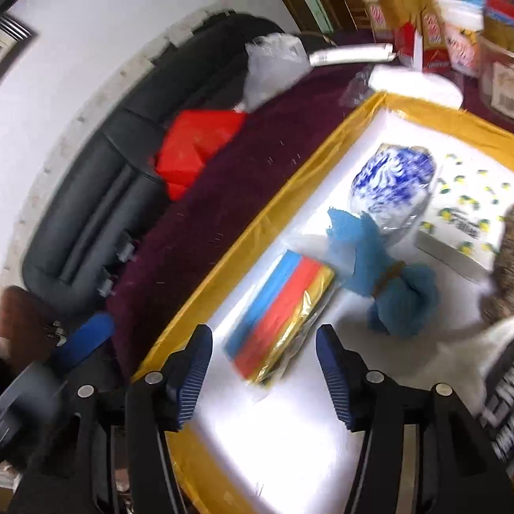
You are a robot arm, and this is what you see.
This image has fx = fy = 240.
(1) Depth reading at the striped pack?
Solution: Roughly 135 millimeters.
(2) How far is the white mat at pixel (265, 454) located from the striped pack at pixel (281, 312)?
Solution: Roughly 103 millimeters.
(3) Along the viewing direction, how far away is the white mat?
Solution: Roughly 129 millimeters.
